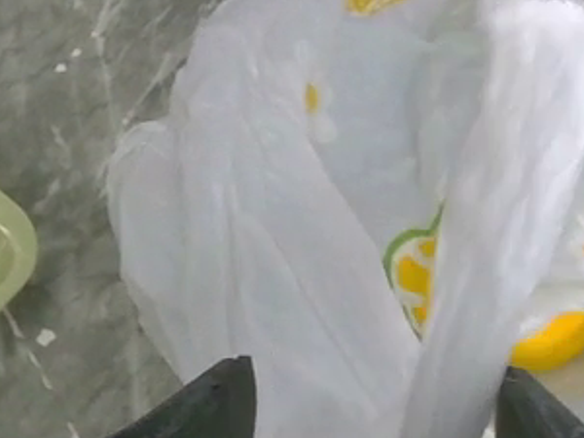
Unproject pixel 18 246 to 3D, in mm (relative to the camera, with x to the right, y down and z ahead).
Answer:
(-88, 10, 290)

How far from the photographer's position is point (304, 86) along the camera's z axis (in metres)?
0.307

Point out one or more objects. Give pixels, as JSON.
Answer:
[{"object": "bag", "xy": [269, 199]}]

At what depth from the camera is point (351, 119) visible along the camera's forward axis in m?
0.322

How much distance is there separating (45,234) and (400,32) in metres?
0.174

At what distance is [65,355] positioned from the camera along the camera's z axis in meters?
0.370

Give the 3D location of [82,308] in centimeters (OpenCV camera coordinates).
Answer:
(-8.9, 3.9, 37.7)

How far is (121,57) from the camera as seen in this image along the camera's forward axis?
16.22 inches

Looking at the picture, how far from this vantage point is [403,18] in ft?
1.186

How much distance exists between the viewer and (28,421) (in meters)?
0.358

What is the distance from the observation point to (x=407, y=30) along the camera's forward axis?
1.175 ft

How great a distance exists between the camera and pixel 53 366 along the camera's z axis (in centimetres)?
36.7
